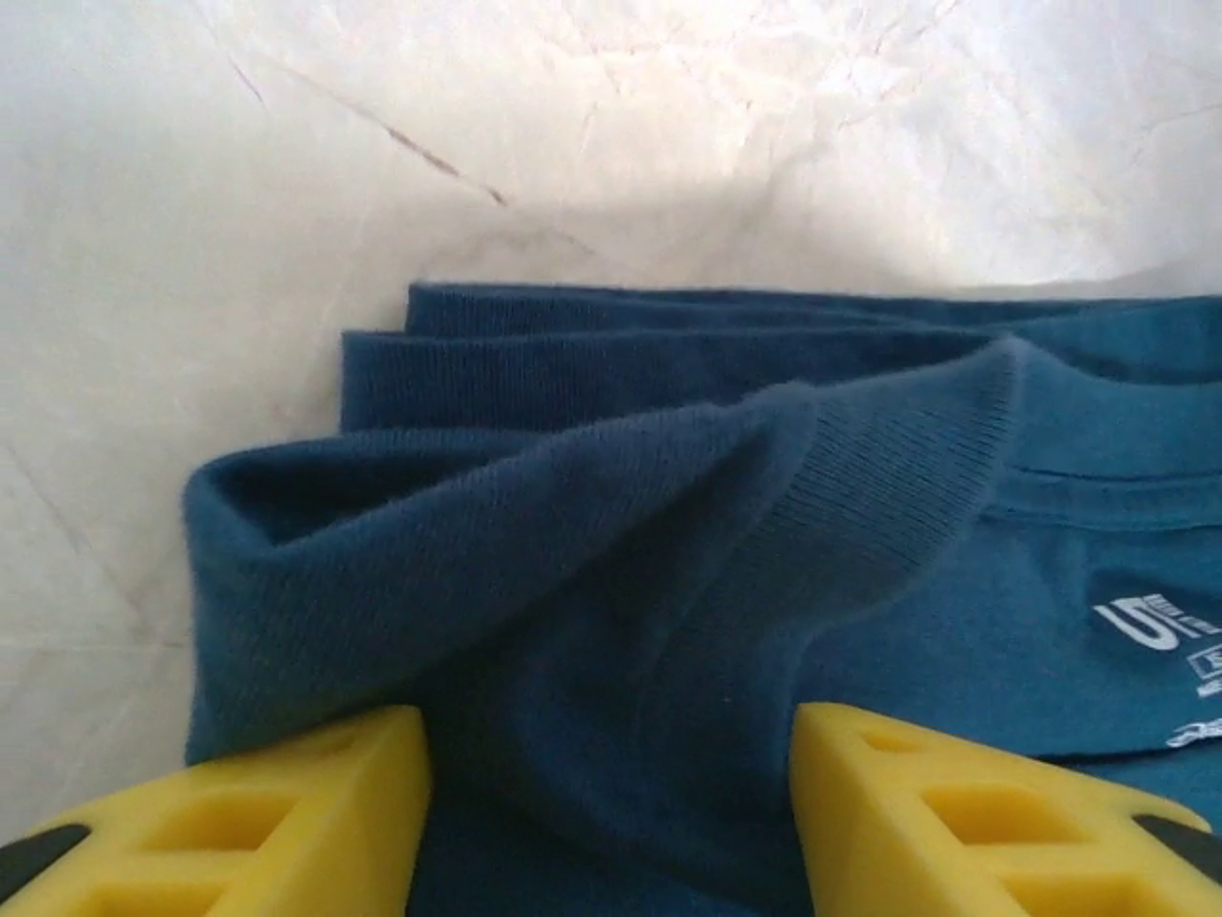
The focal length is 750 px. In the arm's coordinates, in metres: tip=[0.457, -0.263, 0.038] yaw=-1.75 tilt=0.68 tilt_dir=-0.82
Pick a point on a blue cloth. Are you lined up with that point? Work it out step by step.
Blue cloth: pixel (604, 526)
Spot straight below the gripper: (606, 744)
Error right in the image ≈ -0.008 m
Error up in the image ≈ 0.027 m
Image right, in the arm's axes = (cos(yaw), sin(yaw)) = (cos(-1.75), sin(-1.75)) = (-0.178, -0.984)
Image up, in the arm's axes = (-sin(yaw), cos(yaw)) = (0.984, -0.178)
Move = error right · image right + error up · image up = -0.008 · (-0.178, -0.984) + 0.027 · (0.984, -0.178) = (0.028, 0.003) m
New position = tip + move = (0.457, -0.263) + (0.028, 0.003) = (0.485, -0.260) m
Length of the move = √(0.028² + 0.003²) = 0.028 m
Lined up (within 0.02 m)? 0.028 ≥ 0.02, so no
